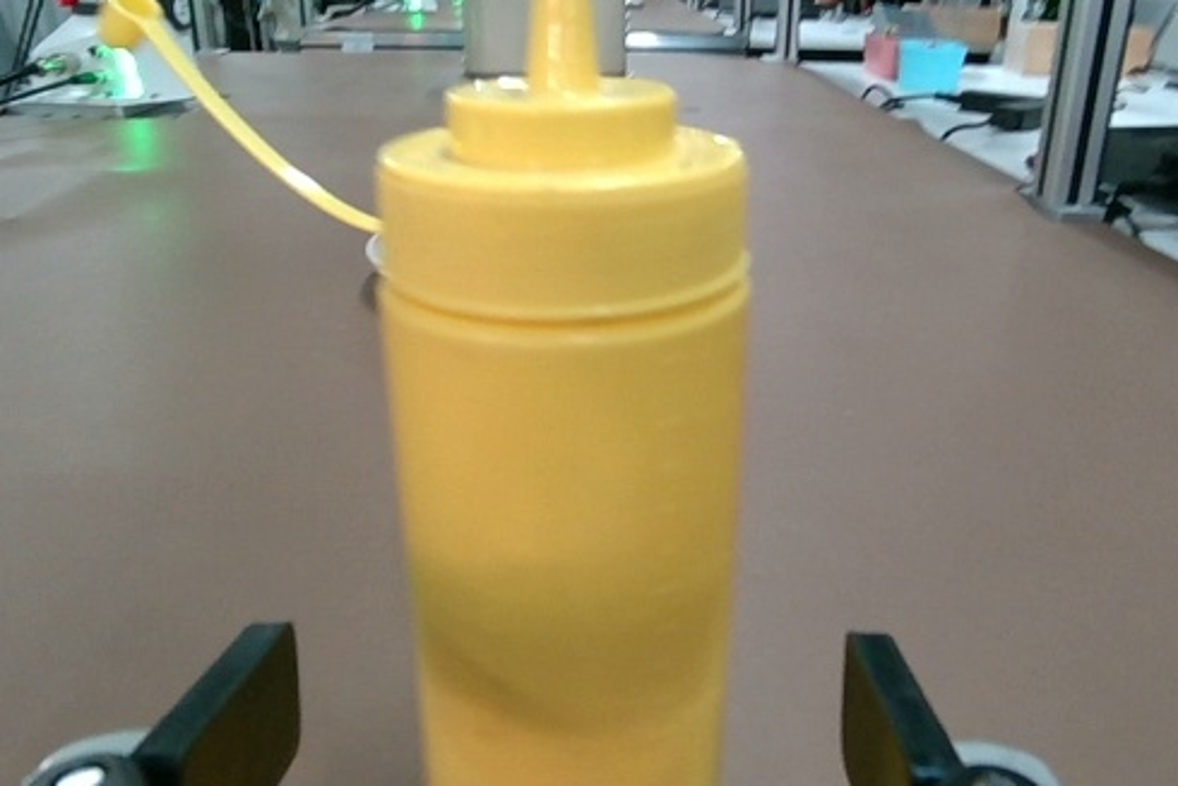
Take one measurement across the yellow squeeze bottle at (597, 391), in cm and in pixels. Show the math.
Actual size ≈ 5.5 cm
Edge pixels: (391, 397), (742, 388)
Size in the image = sqrt((742 - 391)^2 + (397 - 388)^2) = 351 px
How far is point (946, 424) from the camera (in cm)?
41.5
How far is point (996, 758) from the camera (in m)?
0.13
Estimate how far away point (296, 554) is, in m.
0.32
